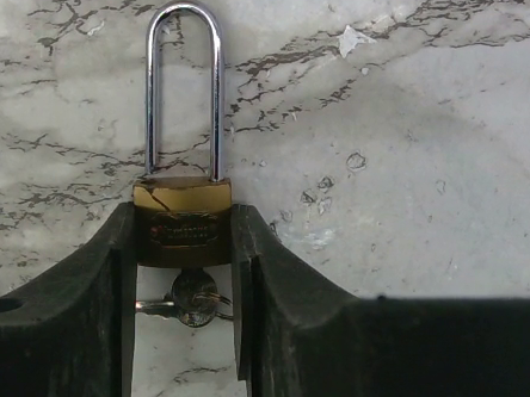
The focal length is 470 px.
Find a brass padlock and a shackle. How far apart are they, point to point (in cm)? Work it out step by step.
Brass padlock: pixel (182, 212), depth ≈ 14.0 cm
Shackle: pixel (188, 5), depth ≈ 14.1 cm
Gap across the image ≈ 6.2 cm
Depth gap = 14.1 - 14.0 = 0.1 cm
Straight-line distance = √(gap across the image² + depth gap²) = √(6.2² + 0.1²) = 6.2 cm
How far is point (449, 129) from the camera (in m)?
0.146
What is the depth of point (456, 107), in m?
0.145
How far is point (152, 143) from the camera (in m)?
0.148
